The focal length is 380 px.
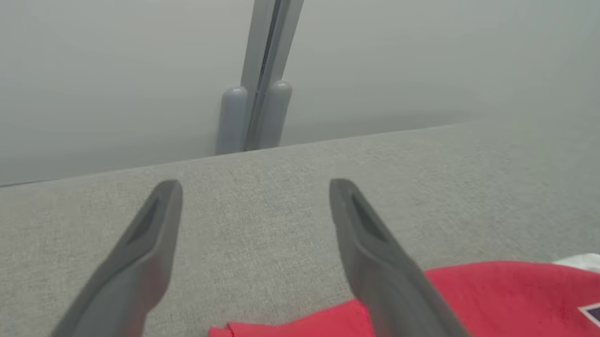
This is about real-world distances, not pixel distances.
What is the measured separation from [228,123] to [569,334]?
479mm

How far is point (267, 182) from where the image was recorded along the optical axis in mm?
280

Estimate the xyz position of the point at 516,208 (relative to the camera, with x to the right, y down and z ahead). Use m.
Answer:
(0.168, 0.031, 0.317)

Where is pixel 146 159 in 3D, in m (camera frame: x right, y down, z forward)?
(-0.244, -0.013, 0.591)

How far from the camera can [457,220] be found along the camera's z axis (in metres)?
0.289

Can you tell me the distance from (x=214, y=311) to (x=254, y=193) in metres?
0.089

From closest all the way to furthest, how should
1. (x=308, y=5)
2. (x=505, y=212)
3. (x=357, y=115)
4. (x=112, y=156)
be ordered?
1. (x=505, y=212)
2. (x=308, y=5)
3. (x=112, y=156)
4. (x=357, y=115)

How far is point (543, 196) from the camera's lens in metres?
0.338

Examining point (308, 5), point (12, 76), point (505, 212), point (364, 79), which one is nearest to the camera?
point (505, 212)

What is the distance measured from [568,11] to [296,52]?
19.74 inches

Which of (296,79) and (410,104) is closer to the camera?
(296,79)

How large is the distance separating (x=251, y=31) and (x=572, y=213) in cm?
39.0

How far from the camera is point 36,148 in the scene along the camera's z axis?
19.55 inches

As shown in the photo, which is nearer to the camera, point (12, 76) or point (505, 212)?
point (505, 212)

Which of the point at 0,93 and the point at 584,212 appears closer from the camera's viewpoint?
the point at 584,212

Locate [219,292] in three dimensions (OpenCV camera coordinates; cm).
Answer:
(-4.4, 6.7, 20.9)

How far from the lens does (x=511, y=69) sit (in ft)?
2.495

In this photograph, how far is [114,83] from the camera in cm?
46.6

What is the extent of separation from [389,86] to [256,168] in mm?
459

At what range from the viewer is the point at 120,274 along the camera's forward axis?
2.80 inches

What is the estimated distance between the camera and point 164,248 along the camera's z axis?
83 millimetres

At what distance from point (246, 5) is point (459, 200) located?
0.329 m

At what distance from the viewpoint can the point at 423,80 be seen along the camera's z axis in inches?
27.61
